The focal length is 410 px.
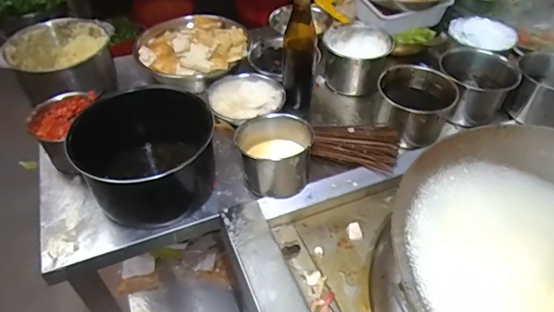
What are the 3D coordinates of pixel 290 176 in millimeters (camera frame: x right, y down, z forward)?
(24, 36, 716)

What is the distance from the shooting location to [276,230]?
28.44 inches

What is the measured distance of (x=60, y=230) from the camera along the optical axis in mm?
688

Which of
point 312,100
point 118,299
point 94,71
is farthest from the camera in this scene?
point 118,299

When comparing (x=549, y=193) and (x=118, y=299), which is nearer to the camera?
(x=549, y=193)

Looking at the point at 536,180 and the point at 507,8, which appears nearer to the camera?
the point at 536,180

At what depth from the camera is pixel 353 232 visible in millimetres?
717

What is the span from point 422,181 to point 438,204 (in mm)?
41

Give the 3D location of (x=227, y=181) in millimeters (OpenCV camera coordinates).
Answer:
(-94, 49, 774)

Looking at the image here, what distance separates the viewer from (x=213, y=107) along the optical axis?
0.839 metres

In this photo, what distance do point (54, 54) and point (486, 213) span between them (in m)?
0.917

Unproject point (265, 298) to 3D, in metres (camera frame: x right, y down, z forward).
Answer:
(-0.016, 0.206, 0.594)

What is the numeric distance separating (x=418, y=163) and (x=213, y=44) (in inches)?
20.22

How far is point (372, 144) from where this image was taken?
0.752 meters

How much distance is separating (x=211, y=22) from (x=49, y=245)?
0.599 m

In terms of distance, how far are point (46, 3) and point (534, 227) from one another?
172.8cm

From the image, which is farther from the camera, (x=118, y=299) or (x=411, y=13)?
(x=118, y=299)

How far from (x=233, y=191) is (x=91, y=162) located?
0.254 metres

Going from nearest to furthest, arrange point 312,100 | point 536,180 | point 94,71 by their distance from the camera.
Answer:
1. point 536,180
2. point 94,71
3. point 312,100

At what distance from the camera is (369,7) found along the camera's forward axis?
3.114ft

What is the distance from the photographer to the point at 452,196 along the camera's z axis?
61.8 centimetres

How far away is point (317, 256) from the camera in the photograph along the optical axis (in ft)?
2.266

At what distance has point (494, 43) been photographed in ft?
2.949
